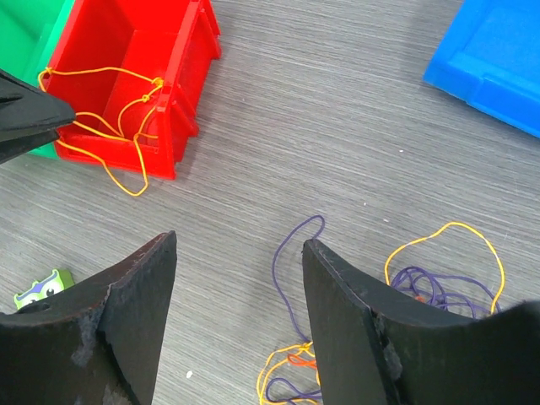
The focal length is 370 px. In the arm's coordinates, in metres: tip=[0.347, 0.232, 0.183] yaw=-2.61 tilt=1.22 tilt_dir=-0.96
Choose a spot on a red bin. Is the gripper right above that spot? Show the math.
Red bin: pixel (152, 37)
Going straight down, the gripper lands at: (278, 287)
Error right in the image ≈ -0.131 m
Error up in the image ≈ 0.268 m
Image right, in the arm's axes = (cos(yaw), sin(yaw)) = (cos(-2.61), sin(-2.61)) = (-0.862, -0.507)
Image up, in the arm's axes = (-sin(yaw), cos(yaw)) = (0.507, -0.862)
Move = error right × image right + error up × image up = -0.131 × (-0.862, -0.507) + 0.268 × (0.507, -0.862) = (0.249, -0.165) m
Target = tip + move = (0.347, 0.232) + (0.249, -0.165) = (0.596, 0.067) m
Length of the move = √(0.249² + (-0.165)²) = 0.299 m
Lined up (within 0.02 m)? 0.299 ≥ 0.02, so no
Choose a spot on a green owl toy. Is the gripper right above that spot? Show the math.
Green owl toy: pixel (45, 287)
Going straight down, the gripper lands at: (278, 287)
Error right in the image ≈ -0.206 m
Error up in the image ≈ 0.001 m
Image right, in the arm's axes = (cos(yaw), sin(yaw)) = (cos(-2.61), sin(-2.61)) = (-0.862, -0.507)
Image up, in the arm's axes = (-sin(yaw), cos(yaw)) = (0.507, -0.862)
Move = error right × image right + error up × image up = -0.206 × (-0.862, -0.507) + 0.001 × (0.507, -0.862) = (0.178, 0.104) m
Target = tip + move = (0.347, 0.232) + (0.178, 0.104) = (0.525, 0.336) m
Length of the move = √(0.178² + 0.104²) = 0.206 m
Lined up (within 0.02 m)? 0.206 ≥ 0.02, so no
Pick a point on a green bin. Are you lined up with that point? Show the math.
Green bin: pixel (8, 29)
Going straight down, the gripper lands at: (278, 287)
Error right in the image ≈ -0.278 m
Error up in the image ≈ 0.267 m
Image right, in the arm's axes = (cos(yaw), sin(yaw)) = (cos(-2.61), sin(-2.61)) = (-0.862, -0.507)
Image up, in the arm's axes = (-sin(yaw), cos(yaw)) = (0.507, -0.862)
Move = error right × image right + error up × image up = -0.278 × (-0.862, -0.507) + 0.267 × (0.507, -0.862) = (0.375, -0.089) m
Target = tip + move = (0.347, 0.232) + (0.375, -0.089) = (0.722, 0.143) m
Length of the move = √(0.375² + (-0.089)²) = 0.385 m
Lined up (within 0.02 m)? 0.385 ≥ 0.02, so no
